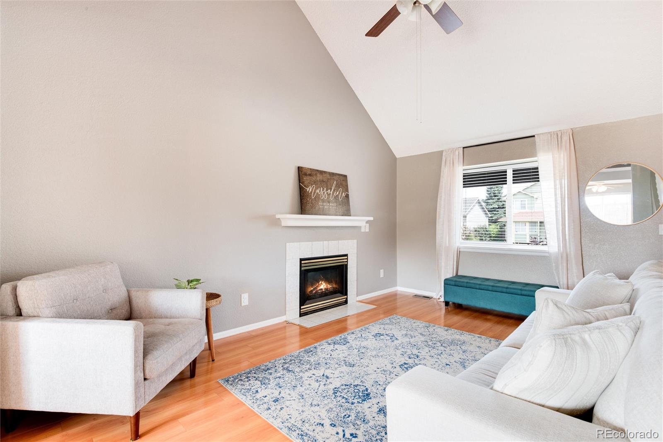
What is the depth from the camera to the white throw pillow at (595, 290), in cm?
181.2
